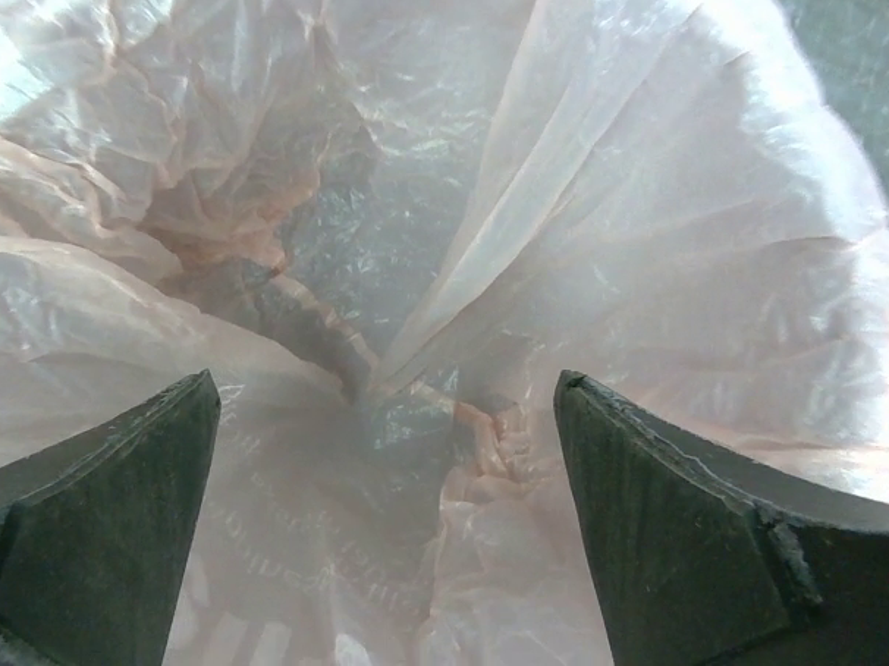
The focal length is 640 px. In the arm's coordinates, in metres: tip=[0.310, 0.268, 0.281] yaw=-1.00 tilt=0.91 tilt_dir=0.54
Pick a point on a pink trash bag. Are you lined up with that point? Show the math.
Pink trash bag: pixel (279, 608)
Spot straight below the gripper: (374, 353)
Error right in the image ≈ -0.036 m
Error up in the image ≈ -0.087 m
Image right, in the arm's axes = (cos(yaw), sin(yaw)) = (cos(-1.00), sin(-1.00)) = (0.540, -0.841)
Image up, in the arm's axes = (-sin(yaw), cos(yaw)) = (0.841, 0.540)
Move = error right * image right + error up * image up = -0.036 * (0.540, -0.841) + (-0.087) * (0.841, 0.540) = (-0.093, -0.017) m
New position = tip + move = (0.310, 0.268) + (-0.093, -0.017) = (0.217, 0.251) m
Length of the move = sqrt((-0.093)^2 + (-0.017)^2) = 0.095 m
Lined up (within 0.02 m)? 0.095 >= 0.02, so no
